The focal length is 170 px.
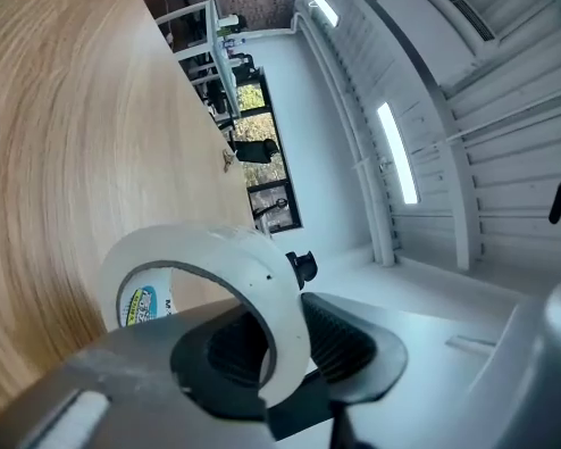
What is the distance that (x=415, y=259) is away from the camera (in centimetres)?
199.1

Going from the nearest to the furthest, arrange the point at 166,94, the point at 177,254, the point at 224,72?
1. the point at 177,254
2. the point at 166,94
3. the point at 224,72

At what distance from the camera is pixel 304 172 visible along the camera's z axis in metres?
2.812

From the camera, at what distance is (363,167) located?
88.72 inches

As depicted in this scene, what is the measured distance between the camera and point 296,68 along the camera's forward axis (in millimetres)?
2626

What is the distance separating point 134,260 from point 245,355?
0.075 m

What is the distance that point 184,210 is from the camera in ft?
0.831

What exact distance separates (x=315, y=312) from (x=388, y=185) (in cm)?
313.5

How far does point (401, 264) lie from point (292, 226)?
179.8 centimetres

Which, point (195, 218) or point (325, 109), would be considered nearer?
point (195, 218)

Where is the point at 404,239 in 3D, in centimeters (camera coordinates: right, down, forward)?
(206.0, 29.0, 251.1)

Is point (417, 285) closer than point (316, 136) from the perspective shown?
Yes

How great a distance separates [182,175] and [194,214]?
0.072 m

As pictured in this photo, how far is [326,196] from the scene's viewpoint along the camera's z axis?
283.8 cm

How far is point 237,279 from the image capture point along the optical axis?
0.073 metres

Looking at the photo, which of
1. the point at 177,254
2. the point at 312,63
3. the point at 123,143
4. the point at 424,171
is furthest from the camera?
the point at 312,63

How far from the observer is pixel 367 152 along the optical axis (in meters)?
2.301

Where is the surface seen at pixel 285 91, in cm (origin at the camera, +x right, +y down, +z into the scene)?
(10.3, -252.0, 268.7)

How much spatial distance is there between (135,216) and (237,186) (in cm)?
66.1

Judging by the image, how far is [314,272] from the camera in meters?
1.429

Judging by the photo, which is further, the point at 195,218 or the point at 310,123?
the point at 310,123

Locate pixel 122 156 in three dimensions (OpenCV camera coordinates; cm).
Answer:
(-15.8, -6.3, 12.5)

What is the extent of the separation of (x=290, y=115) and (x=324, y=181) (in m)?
1.378
